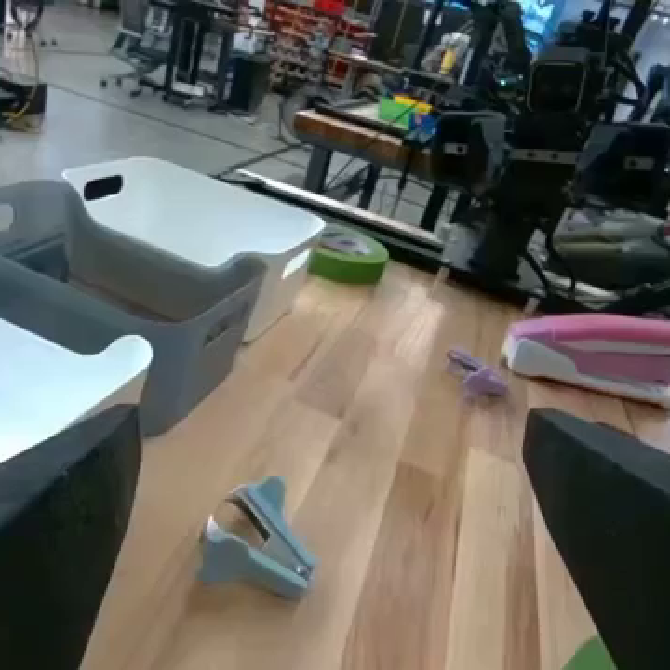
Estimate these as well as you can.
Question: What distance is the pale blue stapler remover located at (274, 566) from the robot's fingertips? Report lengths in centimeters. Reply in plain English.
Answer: Straight-line range from the fingertips to the pale blue stapler remover located at (274, 566): 18.3 cm.

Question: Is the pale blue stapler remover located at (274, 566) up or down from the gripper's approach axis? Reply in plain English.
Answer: To aim directly at the pale blue stapler remover located at (274, 566), the end effector must shift, in its own frame, down.

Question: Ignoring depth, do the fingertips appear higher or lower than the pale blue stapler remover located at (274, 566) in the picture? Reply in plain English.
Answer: The fingertips are higher in the picture.

